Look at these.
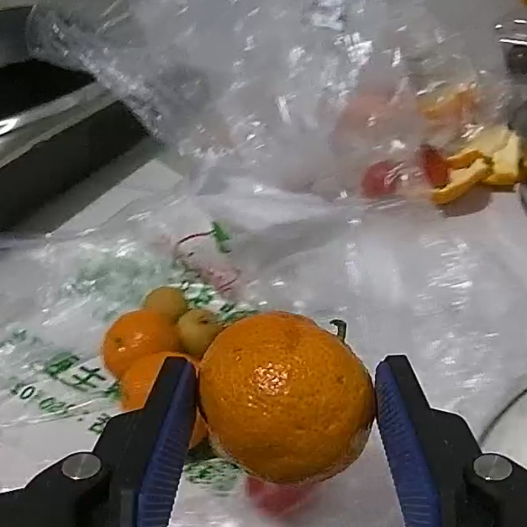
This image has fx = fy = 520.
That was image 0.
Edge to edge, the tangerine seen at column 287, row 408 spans 1.5 in.
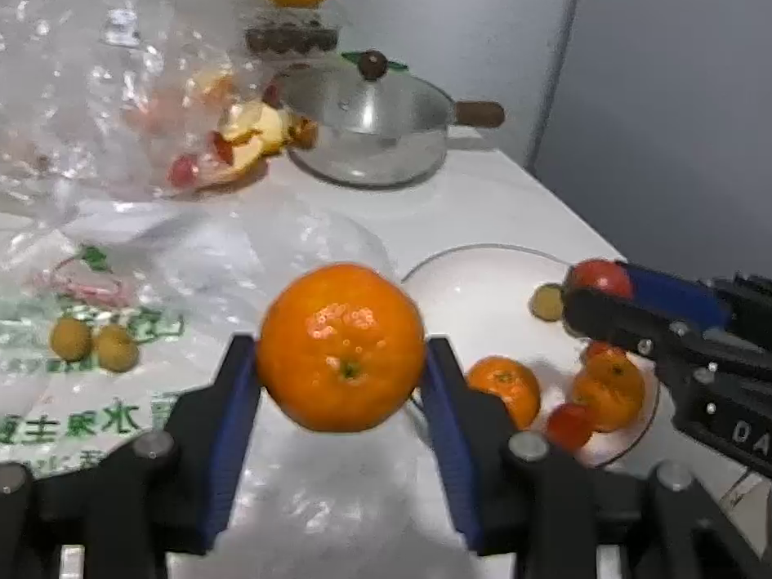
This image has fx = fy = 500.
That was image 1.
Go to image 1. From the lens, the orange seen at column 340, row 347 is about 4.0 in away.
